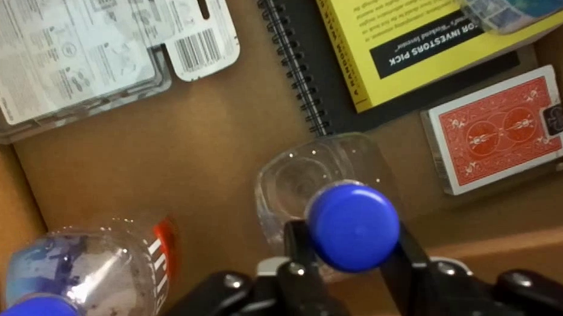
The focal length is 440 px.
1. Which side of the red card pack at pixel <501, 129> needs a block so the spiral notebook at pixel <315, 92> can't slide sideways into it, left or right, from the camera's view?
Left
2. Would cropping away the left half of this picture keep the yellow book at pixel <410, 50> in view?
Yes
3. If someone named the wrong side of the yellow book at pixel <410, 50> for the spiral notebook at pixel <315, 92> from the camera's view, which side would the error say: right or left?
Right
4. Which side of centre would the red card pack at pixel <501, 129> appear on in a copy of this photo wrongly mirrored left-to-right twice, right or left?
Right
